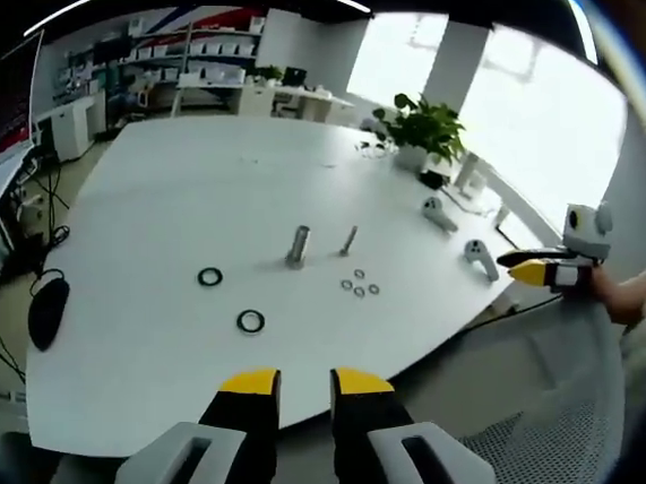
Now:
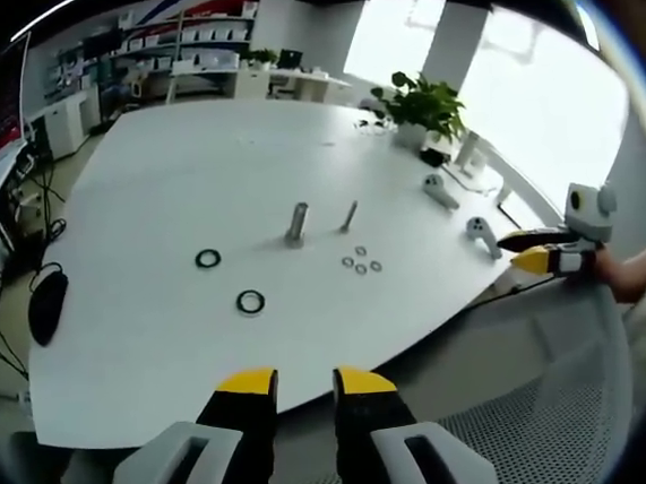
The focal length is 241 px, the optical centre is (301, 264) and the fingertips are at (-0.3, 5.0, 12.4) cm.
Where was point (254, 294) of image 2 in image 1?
[255, 314]
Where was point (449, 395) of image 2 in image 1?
[445, 414]
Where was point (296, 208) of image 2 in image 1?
[298, 231]
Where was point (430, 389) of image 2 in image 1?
[426, 409]
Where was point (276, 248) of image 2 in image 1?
[277, 268]
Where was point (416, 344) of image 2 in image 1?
[414, 364]
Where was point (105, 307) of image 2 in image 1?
[106, 317]
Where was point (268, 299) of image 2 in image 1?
[268, 319]
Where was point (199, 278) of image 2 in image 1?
[201, 296]
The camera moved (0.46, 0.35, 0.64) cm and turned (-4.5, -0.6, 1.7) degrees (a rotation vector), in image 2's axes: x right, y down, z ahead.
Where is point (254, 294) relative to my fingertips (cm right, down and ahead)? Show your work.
Same point in image 1: (255, 314)
Lens distortion: small
With the camera's turn undone = (255, 314) rotated by (4.5, 0.6, -1.7) degrees = (259, 296)
Disparity in x = 259 - 254 = 5 px, too small to triangulate
Depth ≈ 29.0 cm
Right of the camera ≈ -5.7 cm
Down from the camera ≈ 3.8 cm
Offset = (right, down, depth) - fingertips = (-5.7, 3.8, 29.0) - (-0.3, 5.0, 12.4) = (-5.4, -1.2, 16.6) cm
Between the fingers? no
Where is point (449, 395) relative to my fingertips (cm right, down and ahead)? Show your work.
Same point in image 1: (445, 414)
Lens distortion: too large to triangulate
Depth ≈ 24.2 cm
Right of the camera ≈ 19.9 cm
Down from the camera ≈ 17.6 cm
Offset = (right, down, depth) - fingertips = (19.9, 17.6, 24.2) - (-0.3, 5.0, 12.4) = (20.2, 12.6, 11.8) cm
Between the fingers? no
